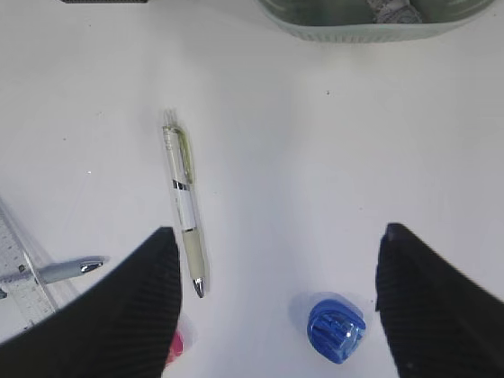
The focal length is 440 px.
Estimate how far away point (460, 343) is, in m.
0.070
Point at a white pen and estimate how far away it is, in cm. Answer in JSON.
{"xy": [175, 139], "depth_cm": 35.0}
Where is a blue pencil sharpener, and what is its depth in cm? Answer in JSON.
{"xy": [337, 328], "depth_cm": 32.8}
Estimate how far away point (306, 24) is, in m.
0.342
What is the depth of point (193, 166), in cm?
35.6
